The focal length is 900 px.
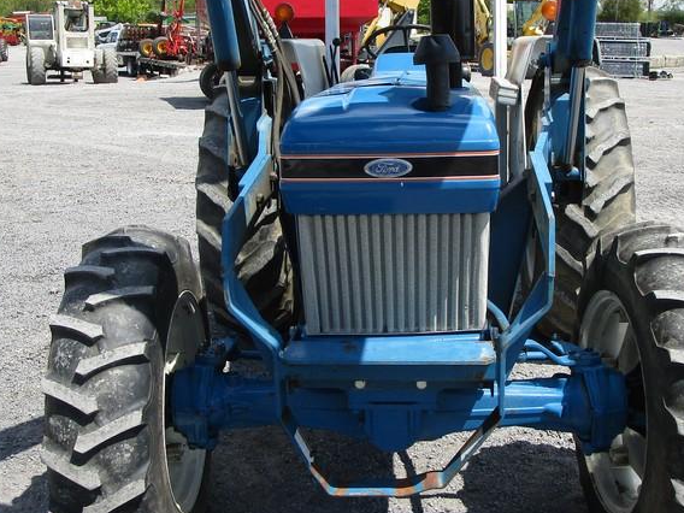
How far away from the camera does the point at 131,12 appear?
66.2 m

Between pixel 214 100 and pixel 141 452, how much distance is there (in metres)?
2.13

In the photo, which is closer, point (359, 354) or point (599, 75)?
point (359, 354)

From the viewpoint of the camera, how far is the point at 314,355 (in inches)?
120

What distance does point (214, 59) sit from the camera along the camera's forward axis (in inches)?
149

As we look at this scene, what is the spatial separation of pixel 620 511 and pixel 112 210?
676cm

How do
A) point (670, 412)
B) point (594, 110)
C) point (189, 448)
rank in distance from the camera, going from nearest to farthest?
point (670, 412) → point (189, 448) → point (594, 110)

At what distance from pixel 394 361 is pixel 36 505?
1.78m

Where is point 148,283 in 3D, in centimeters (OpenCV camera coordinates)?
(-67, 9, 321)

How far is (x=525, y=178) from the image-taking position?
3.49 m

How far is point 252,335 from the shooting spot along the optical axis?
3184 millimetres

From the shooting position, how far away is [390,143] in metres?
2.95

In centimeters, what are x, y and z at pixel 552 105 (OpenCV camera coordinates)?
(93, -67, 393)

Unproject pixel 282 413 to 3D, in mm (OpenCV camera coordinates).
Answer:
(-204, 544, 3170)

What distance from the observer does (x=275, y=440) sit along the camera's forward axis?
434 centimetres

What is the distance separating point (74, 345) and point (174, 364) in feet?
1.79

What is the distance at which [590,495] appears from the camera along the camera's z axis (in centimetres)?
347

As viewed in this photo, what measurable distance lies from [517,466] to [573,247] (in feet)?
3.53

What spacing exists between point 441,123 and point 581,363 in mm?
1091

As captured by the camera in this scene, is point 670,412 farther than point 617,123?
No

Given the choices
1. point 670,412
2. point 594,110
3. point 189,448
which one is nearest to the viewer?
point 670,412

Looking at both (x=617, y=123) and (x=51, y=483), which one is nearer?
(x=51, y=483)

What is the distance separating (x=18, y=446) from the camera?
435 centimetres
